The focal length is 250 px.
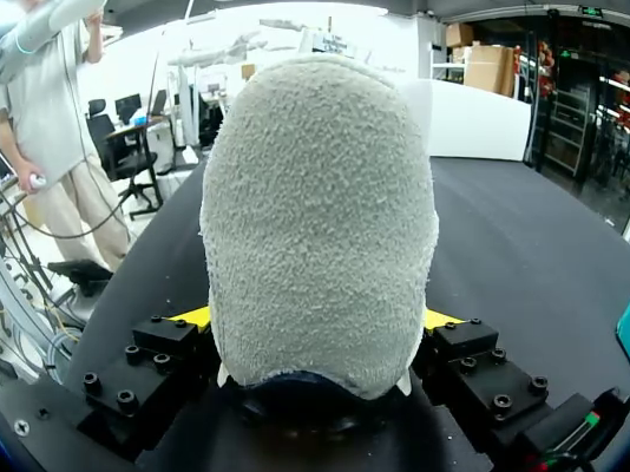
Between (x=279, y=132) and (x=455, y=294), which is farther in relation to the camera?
(x=455, y=294)

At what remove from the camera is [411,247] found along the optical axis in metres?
0.060

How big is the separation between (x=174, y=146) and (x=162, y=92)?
510 millimetres

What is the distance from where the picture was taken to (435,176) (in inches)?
12.71

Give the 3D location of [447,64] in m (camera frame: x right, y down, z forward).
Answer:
(2.381, -3.021, 3.206)

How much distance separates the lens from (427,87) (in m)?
0.342

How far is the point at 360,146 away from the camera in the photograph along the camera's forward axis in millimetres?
54

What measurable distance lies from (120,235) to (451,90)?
1.362 meters

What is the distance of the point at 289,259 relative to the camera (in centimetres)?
5.7

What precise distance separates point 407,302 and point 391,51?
201.46 inches

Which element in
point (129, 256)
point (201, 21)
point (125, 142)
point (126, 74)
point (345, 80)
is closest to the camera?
point (345, 80)

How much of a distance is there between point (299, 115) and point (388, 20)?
5.252 meters

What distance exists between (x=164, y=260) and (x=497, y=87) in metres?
3.565

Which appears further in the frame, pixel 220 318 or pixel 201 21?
pixel 201 21

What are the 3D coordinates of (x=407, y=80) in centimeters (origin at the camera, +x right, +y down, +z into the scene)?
(18.5, -30.5, 40.2)

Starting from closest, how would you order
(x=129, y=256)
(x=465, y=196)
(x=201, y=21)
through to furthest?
(x=129, y=256) → (x=465, y=196) → (x=201, y=21)

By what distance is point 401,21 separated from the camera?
10.501ft

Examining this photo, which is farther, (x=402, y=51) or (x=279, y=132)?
(x=402, y=51)

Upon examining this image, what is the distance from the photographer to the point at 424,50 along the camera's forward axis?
3507mm

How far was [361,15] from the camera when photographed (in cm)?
318.3

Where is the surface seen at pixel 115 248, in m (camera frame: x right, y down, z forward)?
(-0.977, 0.079, 0.935)

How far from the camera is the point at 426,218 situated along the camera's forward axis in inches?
2.42

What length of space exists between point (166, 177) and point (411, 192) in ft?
6.507
